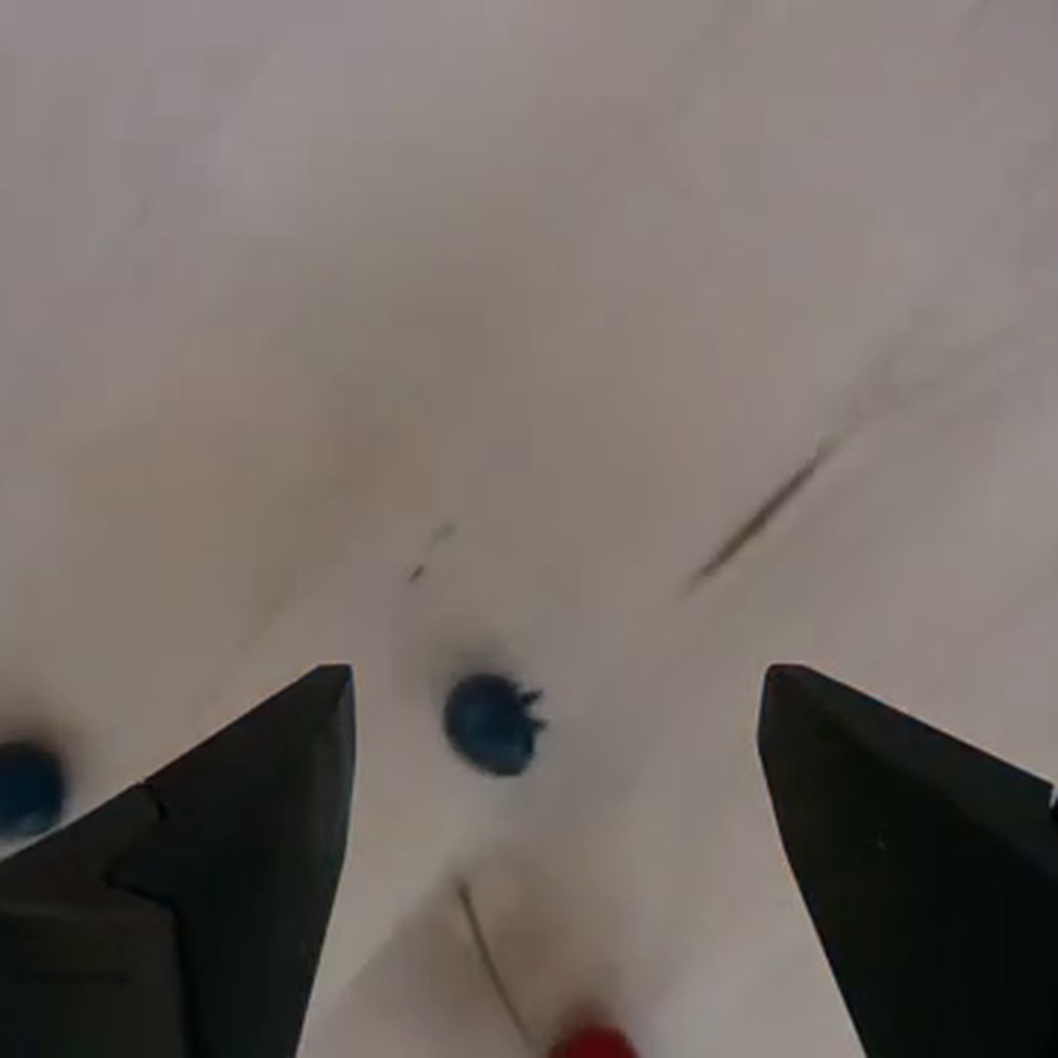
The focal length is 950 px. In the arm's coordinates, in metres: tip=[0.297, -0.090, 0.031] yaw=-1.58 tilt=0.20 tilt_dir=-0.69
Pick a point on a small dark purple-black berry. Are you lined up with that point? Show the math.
Small dark purple-black berry: pixel (492, 721)
Going straight down, the gripper lands at: (468, 592)
Error right in the picture: about 0.004 m
Error up in the picture: about -0.023 m
Picture right, in the arm's axes = (cos(yaw), sin(yaw)) = (cos(-1.58), sin(-1.58)) = (-0.009, -1.000)
Picture up, in the arm's axes = (-sin(yaw), cos(yaw)) = (1.000, -0.009)
Move = error right * picture right + error up * picture up = 0.004 * (-0.009, -1.000) + (-0.023) * (1.000, -0.009) = (-0.023, -0.004) m
New position = tip + move = (0.297, -0.090) + (-0.023, -0.004) = (0.274, -0.094) m
Length of the move = sqrt((-0.023)^2 + (-0.004)^2) = 0.023 m
Lined up (within 0.02 m)? 0.023 >= 0.02, so no
